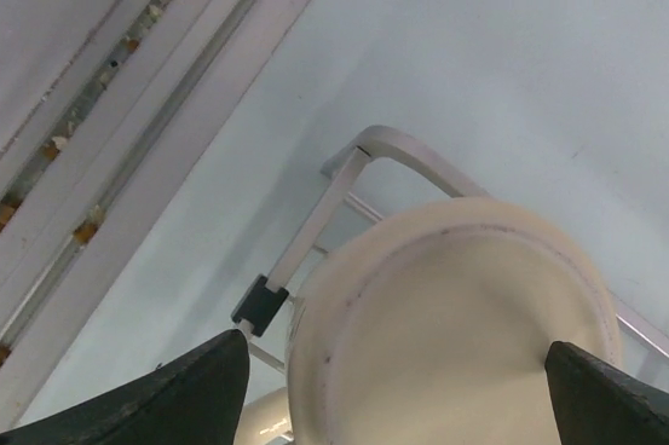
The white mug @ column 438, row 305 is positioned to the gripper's right.
